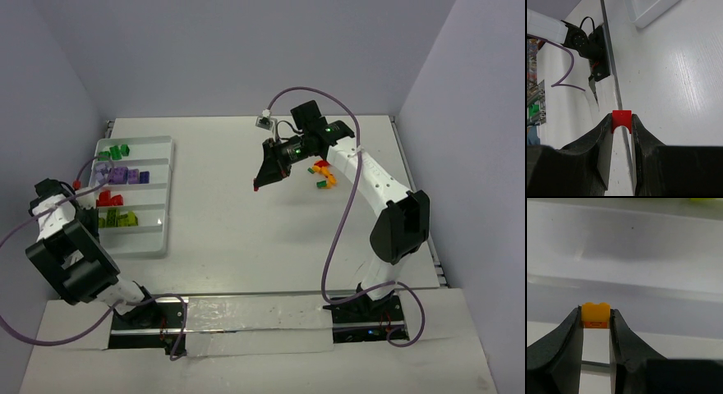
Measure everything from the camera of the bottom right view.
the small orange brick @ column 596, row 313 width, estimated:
1.5 centimetres.
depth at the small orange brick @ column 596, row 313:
12.8 centimetres.
